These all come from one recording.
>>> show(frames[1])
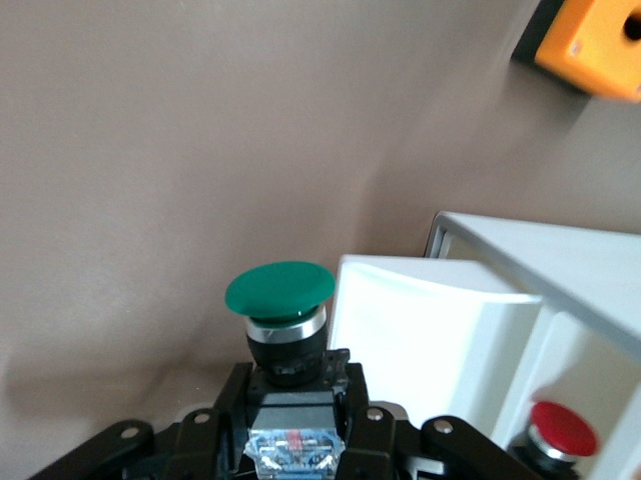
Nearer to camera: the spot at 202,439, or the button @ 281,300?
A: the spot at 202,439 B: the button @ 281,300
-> A: the spot at 202,439
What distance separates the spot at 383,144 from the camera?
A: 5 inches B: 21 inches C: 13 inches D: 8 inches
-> C: 13 inches
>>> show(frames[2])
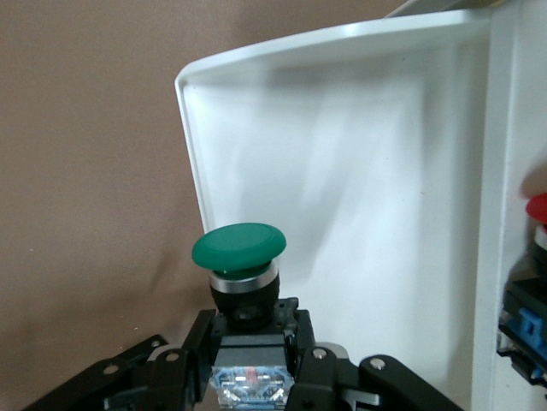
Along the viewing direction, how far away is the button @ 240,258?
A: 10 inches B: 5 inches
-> B: 5 inches
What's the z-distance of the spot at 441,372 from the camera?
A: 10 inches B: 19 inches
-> A: 10 inches
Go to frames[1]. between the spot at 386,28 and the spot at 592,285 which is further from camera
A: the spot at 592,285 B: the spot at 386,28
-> B: the spot at 386,28
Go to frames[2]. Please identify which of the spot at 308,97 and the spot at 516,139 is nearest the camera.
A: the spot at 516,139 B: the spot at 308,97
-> A: the spot at 516,139
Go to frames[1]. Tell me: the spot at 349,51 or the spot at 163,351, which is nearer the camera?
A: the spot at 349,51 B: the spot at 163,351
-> A: the spot at 349,51
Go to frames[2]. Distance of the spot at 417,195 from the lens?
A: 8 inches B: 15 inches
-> A: 8 inches
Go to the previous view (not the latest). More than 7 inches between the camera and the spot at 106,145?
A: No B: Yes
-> B: Yes
